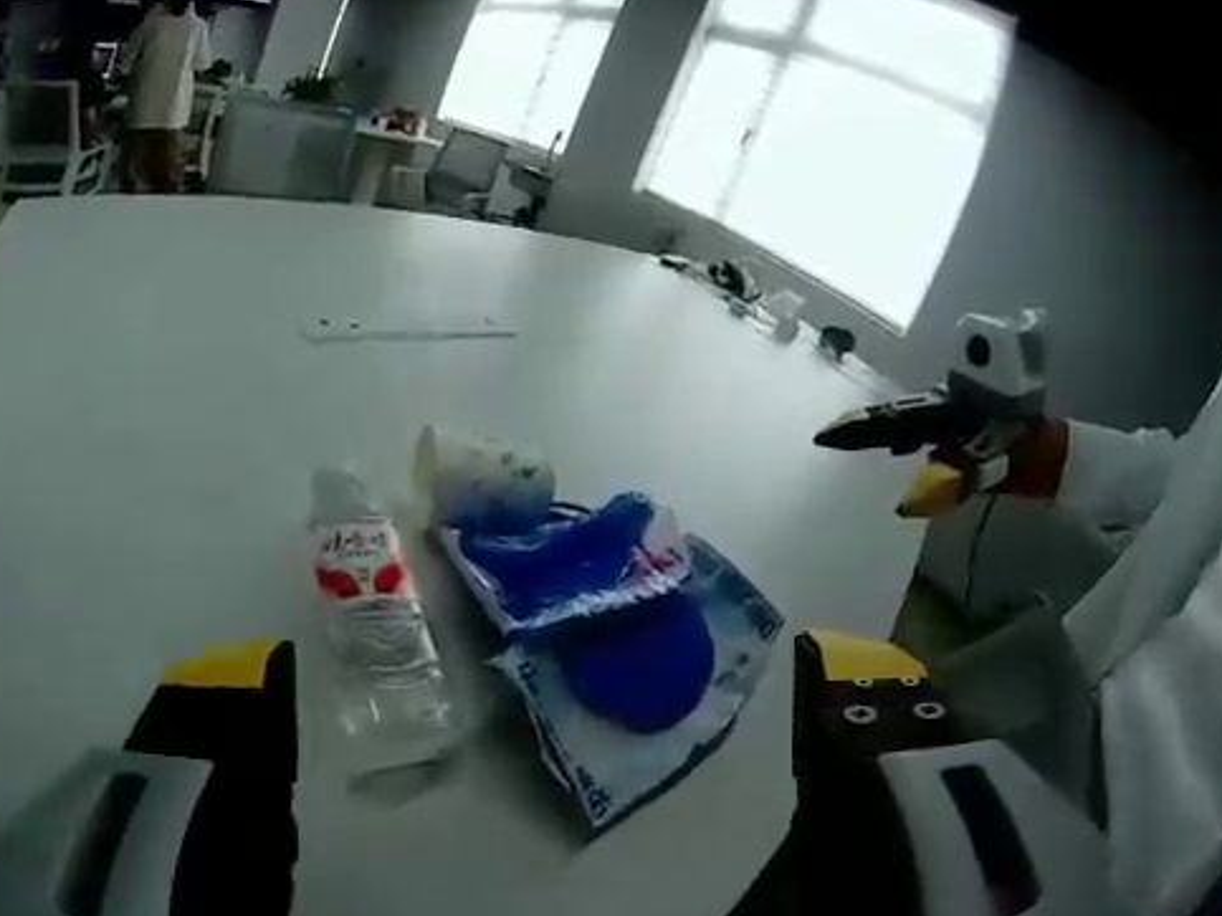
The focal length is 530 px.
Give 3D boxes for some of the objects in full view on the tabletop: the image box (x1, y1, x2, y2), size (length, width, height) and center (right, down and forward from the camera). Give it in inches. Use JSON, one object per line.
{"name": "clear plastic bottle", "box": [311, 468, 455, 772], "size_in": [6.5, 1.7, 2.2], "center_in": [-4.9, 3.0, 9.4]}
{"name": "blue plastic package", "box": [438, 493, 688, 638], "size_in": [5.8, 2.5, 2.5], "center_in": [-0.9, 3.0, 12.3]}

